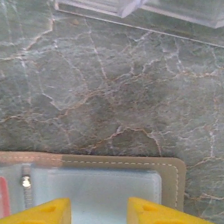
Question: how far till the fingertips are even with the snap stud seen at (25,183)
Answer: Roughly 2.2 centimetres.

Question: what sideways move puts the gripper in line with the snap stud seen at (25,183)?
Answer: 3.9 centimetres left.

